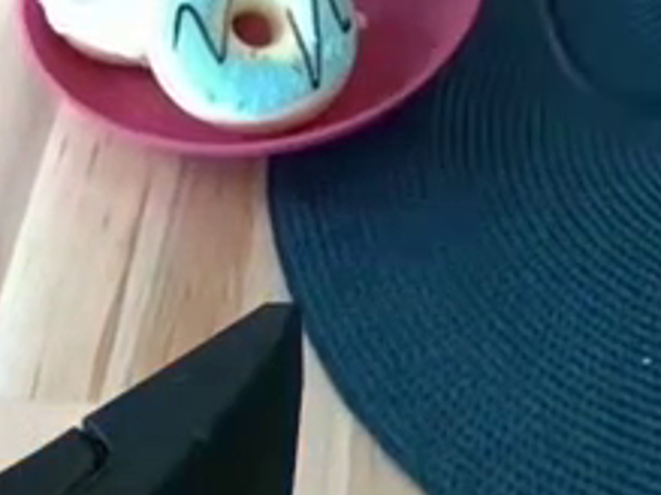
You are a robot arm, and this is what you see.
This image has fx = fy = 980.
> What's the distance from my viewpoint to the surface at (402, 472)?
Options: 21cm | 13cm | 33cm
33cm
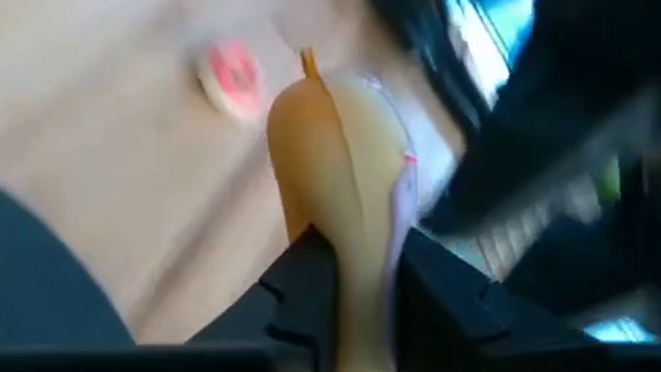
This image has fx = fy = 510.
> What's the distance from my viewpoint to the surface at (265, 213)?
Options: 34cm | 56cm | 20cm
34cm
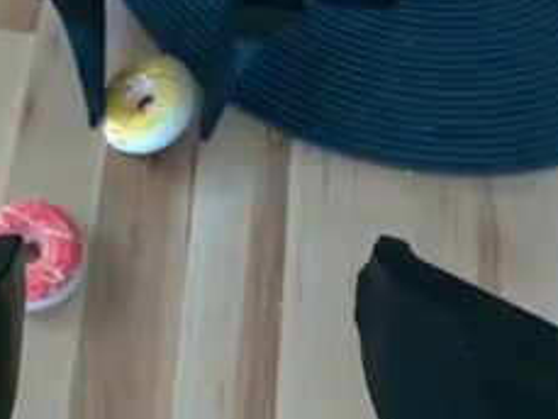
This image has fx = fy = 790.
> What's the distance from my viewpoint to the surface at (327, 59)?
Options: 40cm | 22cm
40cm
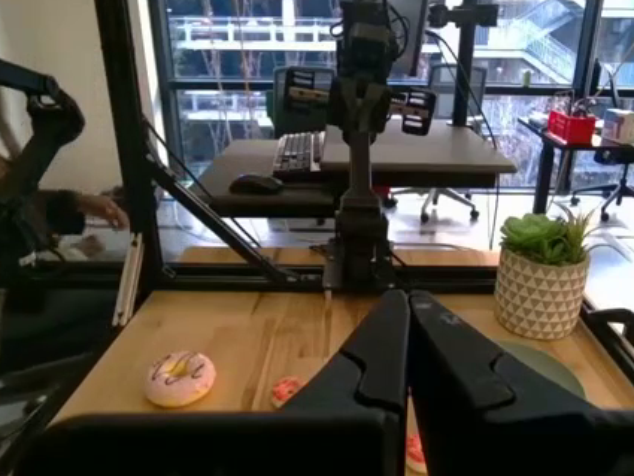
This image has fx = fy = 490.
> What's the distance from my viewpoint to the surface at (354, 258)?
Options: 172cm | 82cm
82cm
